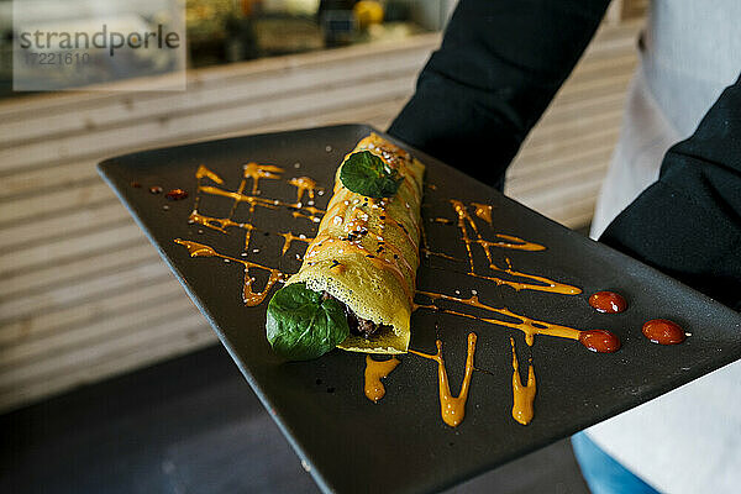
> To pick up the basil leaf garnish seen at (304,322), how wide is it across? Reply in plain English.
I'd estimate 3.3 cm.
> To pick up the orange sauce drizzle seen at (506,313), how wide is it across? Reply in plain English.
I'd estimate 0.9 cm.
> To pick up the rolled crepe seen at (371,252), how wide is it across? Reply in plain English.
I'd estimate 5.6 cm.
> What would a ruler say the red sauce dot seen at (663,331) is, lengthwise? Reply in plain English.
Approximately 2.0 cm.
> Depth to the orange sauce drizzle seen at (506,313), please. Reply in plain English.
The camera is 56.0 cm from the orange sauce drizzle seen at (506,313).
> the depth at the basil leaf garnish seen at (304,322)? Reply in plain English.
That's 51.8 cm.
